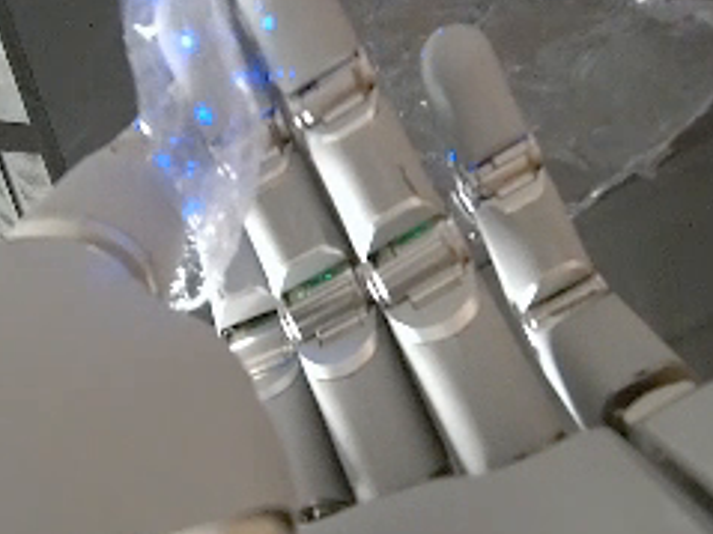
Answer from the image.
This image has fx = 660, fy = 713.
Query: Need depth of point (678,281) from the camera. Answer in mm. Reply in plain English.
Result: Along the camera's viewing axis, point (678,281) is 478 millimeters out.
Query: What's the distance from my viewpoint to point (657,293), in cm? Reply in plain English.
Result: The depth of point (657,293) is 48.3 centimeters.
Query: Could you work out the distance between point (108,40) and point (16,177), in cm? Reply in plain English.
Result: The distance from point (108,40) to point (16,177) is 104.5 centimeters.
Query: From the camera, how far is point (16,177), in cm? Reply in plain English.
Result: From the viewpoint of this photo, point (16,177) is 161.6 centimeters away.
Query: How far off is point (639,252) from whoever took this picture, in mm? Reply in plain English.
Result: Looking through the camera, point (639,252) is about 487 millimeters away.
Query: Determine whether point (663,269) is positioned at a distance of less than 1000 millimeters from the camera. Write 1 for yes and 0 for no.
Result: 1
